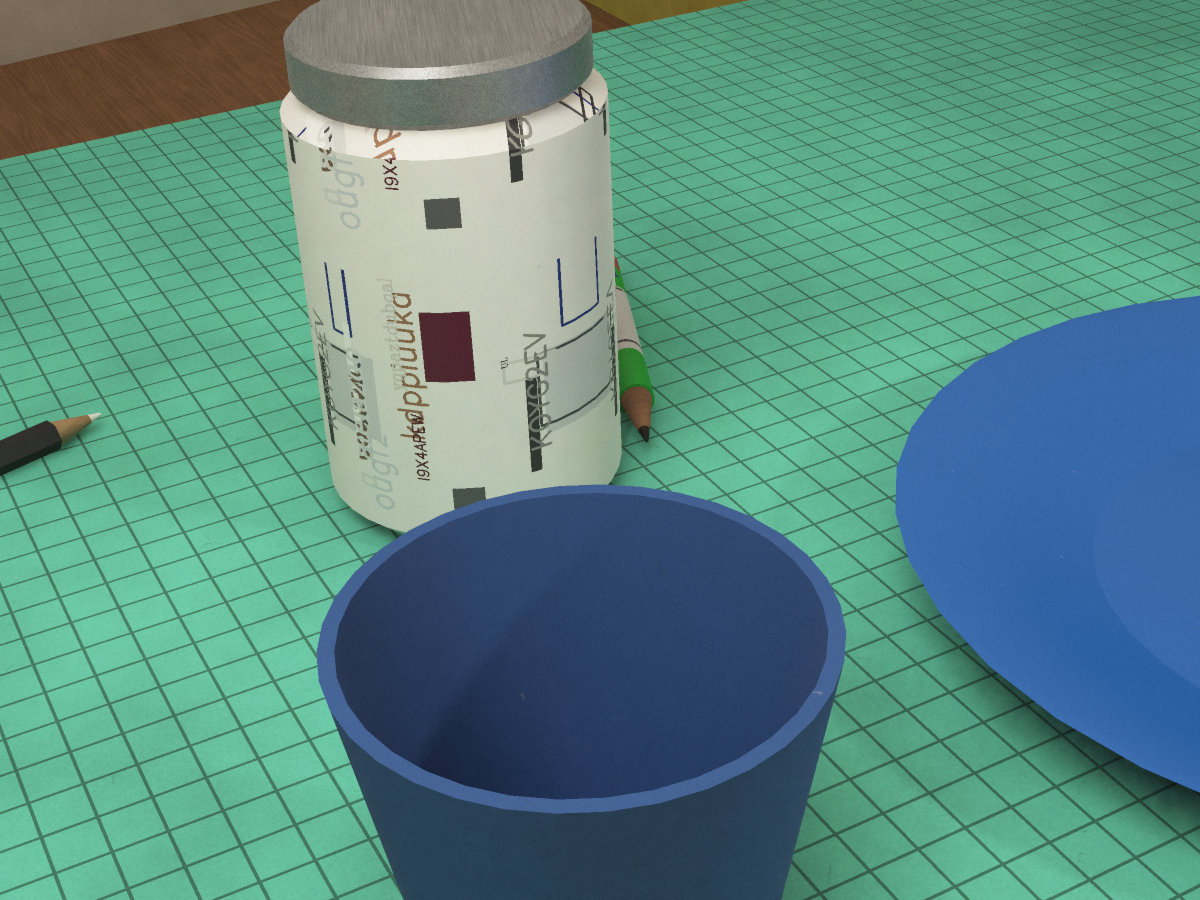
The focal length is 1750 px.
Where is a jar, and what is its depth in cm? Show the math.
Position in the image: (455, 248)
Edge pixels: (302, 269), (613, 257)
Span in the image = √((613 - 302)² + (269 - 257)²) = 311 px
Actual span ≈ 7.8 cm
Distance from the camera = focal length · actual span / span in the image = 1750 · 7.8 / 311 = 43.9 cm
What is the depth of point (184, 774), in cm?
39.1
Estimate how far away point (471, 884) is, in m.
0.280
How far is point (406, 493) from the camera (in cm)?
45.1
